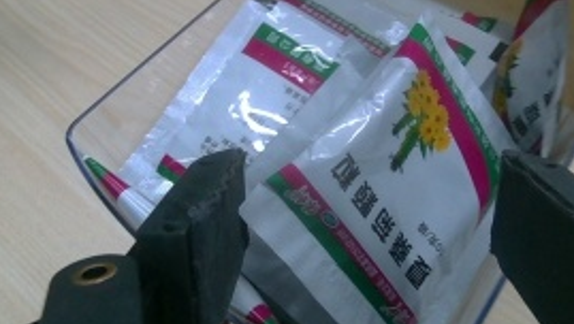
How far away does the frontmost sachet seen at (389,203) sit from the point where this was shot, in cm?

11.7

Note to self: check how much farther the point at (5,77) is from the camera than the point at (252,239). (Unit: cm)

23.3

Range to the point at (171,28), in cm?

39.2

